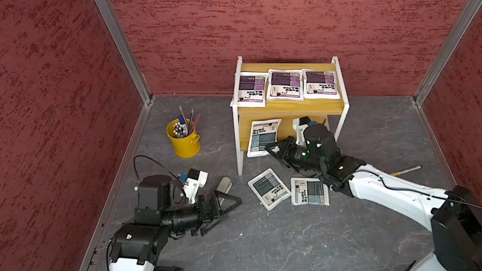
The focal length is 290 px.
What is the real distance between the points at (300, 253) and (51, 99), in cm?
79.2
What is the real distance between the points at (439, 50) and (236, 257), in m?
1.03
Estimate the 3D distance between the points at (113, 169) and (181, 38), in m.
0.54
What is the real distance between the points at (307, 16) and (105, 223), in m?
0.95
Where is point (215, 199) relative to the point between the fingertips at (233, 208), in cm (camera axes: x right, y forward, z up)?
-3.0, -7.7, 4.4
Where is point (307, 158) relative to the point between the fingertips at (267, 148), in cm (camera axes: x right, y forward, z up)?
10.1, -10.8, -1.4
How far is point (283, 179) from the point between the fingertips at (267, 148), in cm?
20.1
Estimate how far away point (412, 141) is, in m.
1.10
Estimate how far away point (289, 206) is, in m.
0.92
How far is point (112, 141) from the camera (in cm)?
101.9
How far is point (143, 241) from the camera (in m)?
0.51
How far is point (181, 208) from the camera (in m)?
0.63
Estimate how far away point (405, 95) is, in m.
1.25
